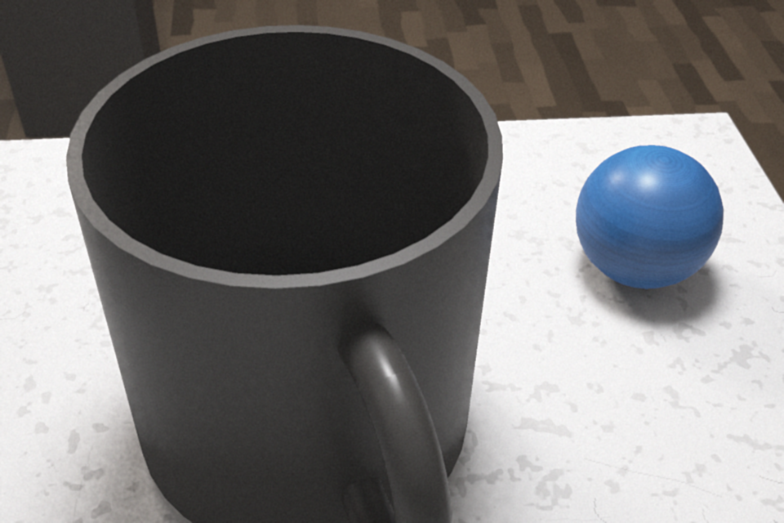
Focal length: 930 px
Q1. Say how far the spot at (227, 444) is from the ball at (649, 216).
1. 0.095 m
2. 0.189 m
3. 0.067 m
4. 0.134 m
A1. 4. 0.134 m

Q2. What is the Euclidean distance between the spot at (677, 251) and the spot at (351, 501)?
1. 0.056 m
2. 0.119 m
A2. 2. 0.119 m

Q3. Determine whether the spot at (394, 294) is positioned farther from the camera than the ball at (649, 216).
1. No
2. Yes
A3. 1. No

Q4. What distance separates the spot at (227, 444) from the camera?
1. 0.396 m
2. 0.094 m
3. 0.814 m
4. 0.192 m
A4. 4. 0.192 m

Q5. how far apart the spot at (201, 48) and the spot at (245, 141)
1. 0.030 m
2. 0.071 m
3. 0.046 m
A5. 1. 0.030 m

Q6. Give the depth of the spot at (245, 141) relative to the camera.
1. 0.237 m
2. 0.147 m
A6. 1. 0.237 m

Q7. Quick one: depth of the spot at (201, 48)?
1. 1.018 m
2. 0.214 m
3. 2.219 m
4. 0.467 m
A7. 2. 0.214 m

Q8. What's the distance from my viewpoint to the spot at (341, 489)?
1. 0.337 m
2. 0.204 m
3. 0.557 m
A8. 2. 0.204 m

